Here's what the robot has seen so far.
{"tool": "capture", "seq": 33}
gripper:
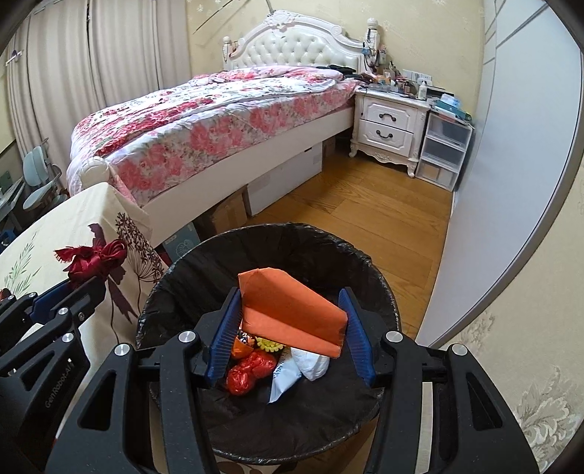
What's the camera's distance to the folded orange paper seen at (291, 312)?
Around 10.3 cm

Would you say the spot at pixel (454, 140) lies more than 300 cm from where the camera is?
No

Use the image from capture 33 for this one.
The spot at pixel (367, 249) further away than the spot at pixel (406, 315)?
Yes

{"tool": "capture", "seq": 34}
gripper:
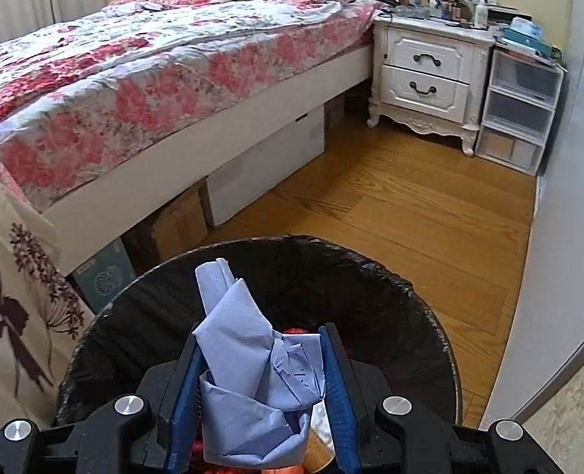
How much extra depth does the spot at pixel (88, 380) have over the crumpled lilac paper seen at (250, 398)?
Around 13.4 cm

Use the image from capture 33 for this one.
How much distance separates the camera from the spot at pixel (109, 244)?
Around 12.4 cm

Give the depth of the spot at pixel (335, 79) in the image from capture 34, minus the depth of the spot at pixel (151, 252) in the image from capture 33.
101.1 cm

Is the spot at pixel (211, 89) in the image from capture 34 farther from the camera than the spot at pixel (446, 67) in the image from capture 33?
No

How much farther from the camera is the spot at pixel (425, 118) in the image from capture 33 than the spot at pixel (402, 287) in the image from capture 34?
90.7 cm

